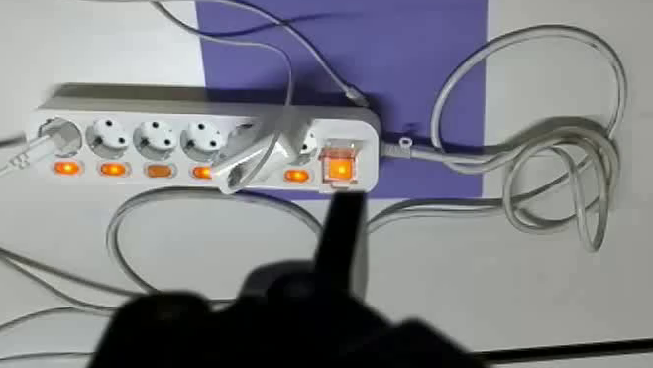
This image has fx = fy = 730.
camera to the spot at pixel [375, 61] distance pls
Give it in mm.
658 millimeters
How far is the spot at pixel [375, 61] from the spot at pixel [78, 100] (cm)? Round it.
27 centimeters
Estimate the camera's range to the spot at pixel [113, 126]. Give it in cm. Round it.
69 centimeters
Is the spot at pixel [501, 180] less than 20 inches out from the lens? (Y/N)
N
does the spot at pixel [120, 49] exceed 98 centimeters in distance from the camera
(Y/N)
N
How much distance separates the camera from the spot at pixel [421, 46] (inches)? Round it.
25 inches
